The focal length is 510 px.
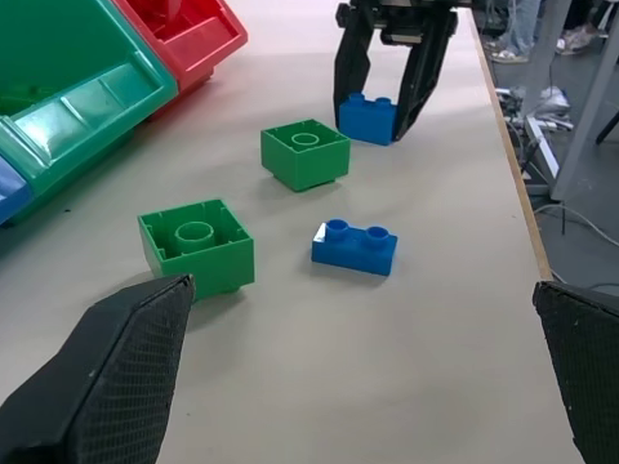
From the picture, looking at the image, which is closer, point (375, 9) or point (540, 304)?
point (540, 304)

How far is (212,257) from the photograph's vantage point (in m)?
0.17

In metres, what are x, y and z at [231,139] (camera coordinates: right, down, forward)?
(-0.045, -0.053, 0.302)

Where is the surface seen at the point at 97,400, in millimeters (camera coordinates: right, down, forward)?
(-26, 20, 61)

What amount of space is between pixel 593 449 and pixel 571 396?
0.01 metres

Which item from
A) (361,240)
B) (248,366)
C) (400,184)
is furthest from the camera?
(400,184)

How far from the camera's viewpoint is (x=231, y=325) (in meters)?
0.17

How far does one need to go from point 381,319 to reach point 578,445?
9.9 cm

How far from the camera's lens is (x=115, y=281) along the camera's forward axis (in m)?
0.19

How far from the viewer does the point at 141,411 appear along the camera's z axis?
7.3 cm

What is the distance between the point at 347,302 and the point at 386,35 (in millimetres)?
194

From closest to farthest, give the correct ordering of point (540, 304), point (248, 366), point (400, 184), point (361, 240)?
point (540, 304)
point (248, 366)
point (361, 240)
point (400, 184)

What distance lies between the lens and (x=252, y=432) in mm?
137

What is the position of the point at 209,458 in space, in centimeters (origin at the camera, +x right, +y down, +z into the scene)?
(-2.6, 5.9, 13.0)

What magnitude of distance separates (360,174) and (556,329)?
18.5 cm

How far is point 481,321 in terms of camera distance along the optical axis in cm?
17.6

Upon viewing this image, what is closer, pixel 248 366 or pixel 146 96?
pixel 248 366

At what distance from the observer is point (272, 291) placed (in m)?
0.19

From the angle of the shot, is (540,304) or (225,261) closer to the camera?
(540,304)

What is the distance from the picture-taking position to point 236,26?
14.54 inches

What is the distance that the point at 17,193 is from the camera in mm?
183

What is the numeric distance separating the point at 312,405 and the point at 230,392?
2.5 cm

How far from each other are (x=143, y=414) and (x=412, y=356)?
0.349 ft
